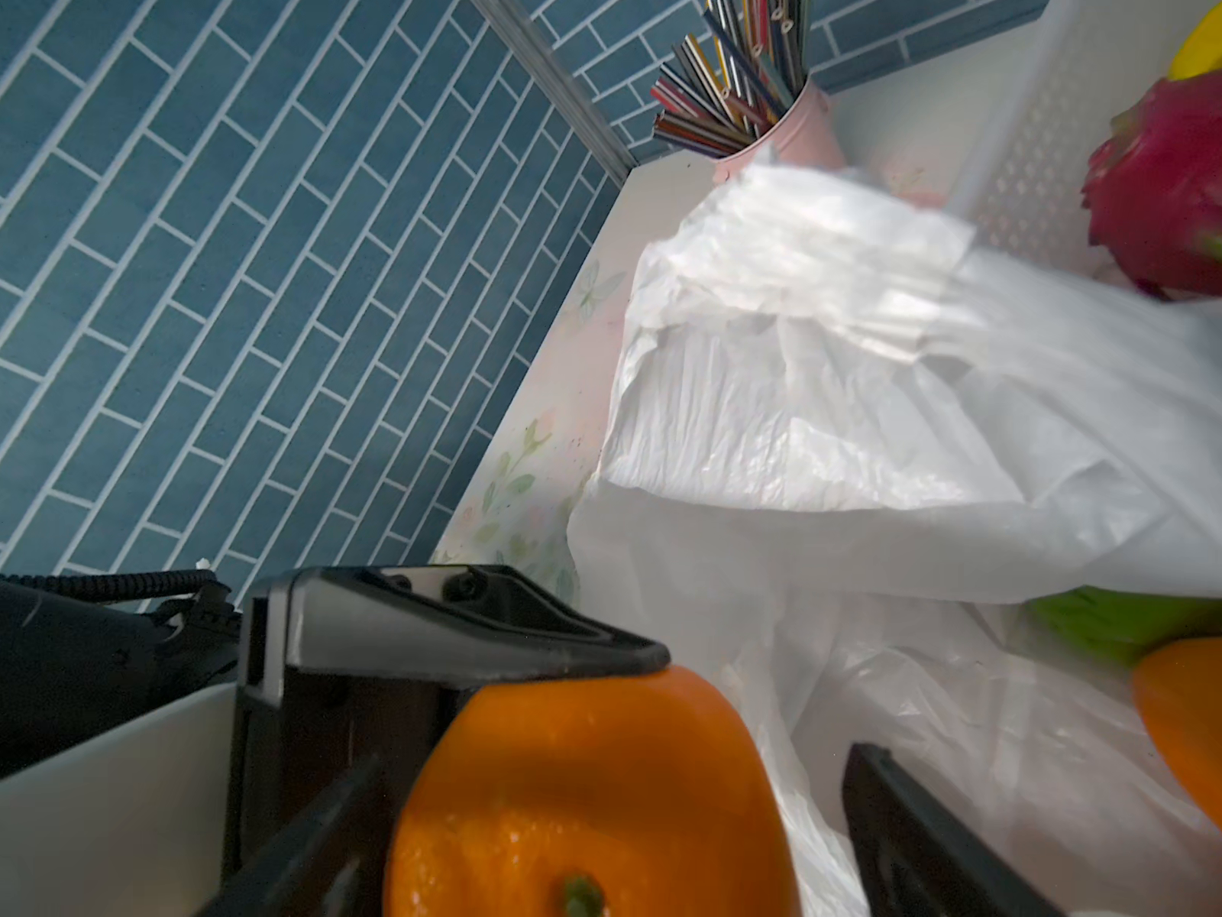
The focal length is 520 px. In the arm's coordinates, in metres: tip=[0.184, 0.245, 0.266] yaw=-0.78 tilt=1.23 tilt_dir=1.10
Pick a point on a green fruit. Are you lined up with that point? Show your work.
Green fruit: at (1125, 627)
Going straight down, the gripper lands at: (948, 847)
Offset right in the picture ≈ 0.097 m
Offset up in the picture ≈ 0.061 m
Picture right, in the arm's axes = (cos(yaw), sin(yaw)) = (cos(-0.78), sin(-0.78)) = (0.711, -0.703)
Picture up, in the arm's axes = (-sin(yaw), cos(yaw)) = (0.703, 0.711)
Move = offset right × picture right + offset up × picture up = 0.097 × (0.711, -0.703) + 0.061 × (0.703, 0.711) = (0.112, -0.025) m
Goal = tip + move = (0.184, 0.245) + (0.112, -0.025) = (0.296, 0.220) m
Distance to move = √(0.112² + (-0.025)²) = 0.115 m
Lined up (within 0.02 m)? 0.115 ≥ 0.02, so no
